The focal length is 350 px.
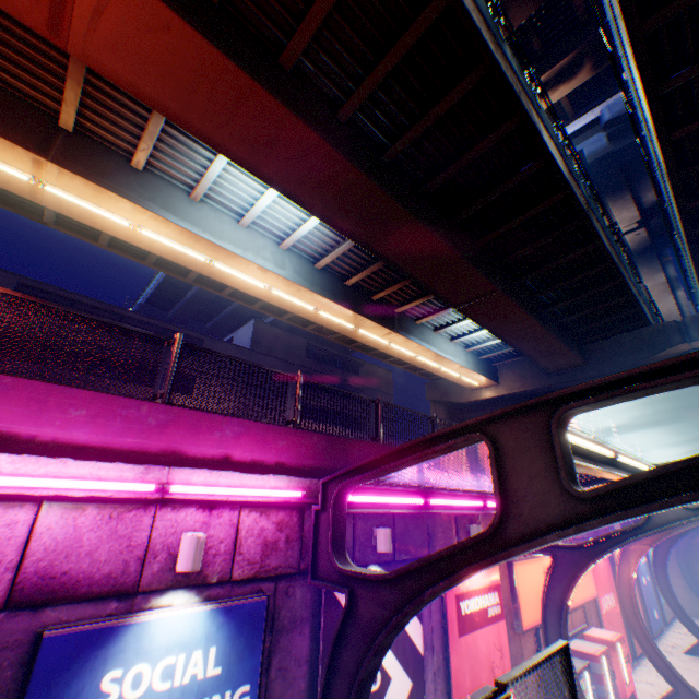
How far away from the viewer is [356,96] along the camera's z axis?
8.71m

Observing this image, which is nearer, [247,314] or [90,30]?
[90,30]

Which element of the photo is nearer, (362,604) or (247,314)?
(362,604)

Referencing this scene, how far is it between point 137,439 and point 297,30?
8.97 m

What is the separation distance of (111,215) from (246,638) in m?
11.7

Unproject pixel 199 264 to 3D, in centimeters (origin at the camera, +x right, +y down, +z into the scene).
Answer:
(-560, -316, 1303)

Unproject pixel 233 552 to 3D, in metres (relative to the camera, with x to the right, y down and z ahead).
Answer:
(-1.70, 2.96, 5.11)

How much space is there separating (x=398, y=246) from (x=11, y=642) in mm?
11645

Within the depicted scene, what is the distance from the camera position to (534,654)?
261cm

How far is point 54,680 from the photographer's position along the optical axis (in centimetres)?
352

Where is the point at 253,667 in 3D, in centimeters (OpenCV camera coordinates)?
(-131, 436, 478)

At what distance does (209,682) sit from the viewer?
439 cm

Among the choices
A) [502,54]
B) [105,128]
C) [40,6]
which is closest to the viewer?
[40,6]

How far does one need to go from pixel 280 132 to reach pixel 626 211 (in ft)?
109

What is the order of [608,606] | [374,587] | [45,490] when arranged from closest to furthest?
[45,490], [374,587], [608,606]

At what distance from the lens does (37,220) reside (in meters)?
13.2

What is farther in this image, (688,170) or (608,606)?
(608,606)

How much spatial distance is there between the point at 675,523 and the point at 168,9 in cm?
1425

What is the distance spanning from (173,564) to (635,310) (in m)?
22.3

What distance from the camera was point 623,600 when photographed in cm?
1288

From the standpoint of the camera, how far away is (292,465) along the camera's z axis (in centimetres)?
623

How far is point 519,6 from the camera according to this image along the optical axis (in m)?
17.7

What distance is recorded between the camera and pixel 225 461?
5449 mm
